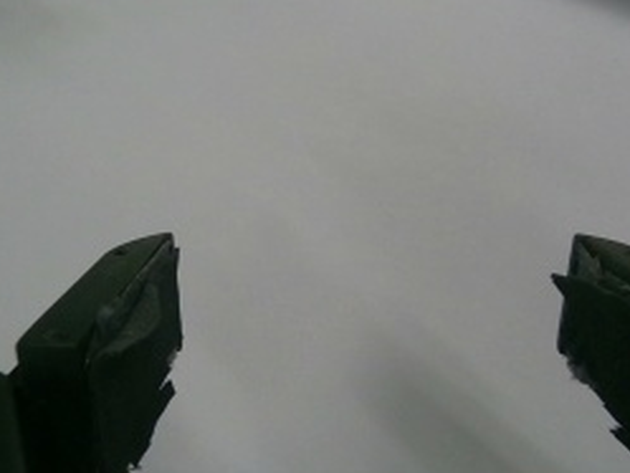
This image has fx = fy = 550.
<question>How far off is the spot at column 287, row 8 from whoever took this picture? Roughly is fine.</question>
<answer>241 millimeters</answer>
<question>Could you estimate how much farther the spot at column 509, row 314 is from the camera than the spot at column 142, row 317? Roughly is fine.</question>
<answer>76 millimeters</answer>
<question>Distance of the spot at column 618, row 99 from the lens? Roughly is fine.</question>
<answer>192 millimeters</answer>
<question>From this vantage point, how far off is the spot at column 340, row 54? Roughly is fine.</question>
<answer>223 millimeters</answer>
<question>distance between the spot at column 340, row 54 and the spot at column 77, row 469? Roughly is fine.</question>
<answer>189 millimeters</answer>
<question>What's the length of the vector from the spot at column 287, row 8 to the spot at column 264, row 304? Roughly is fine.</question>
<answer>140 millimeters</answer>
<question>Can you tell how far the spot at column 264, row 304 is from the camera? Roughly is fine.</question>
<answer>170 millimeters</answer>
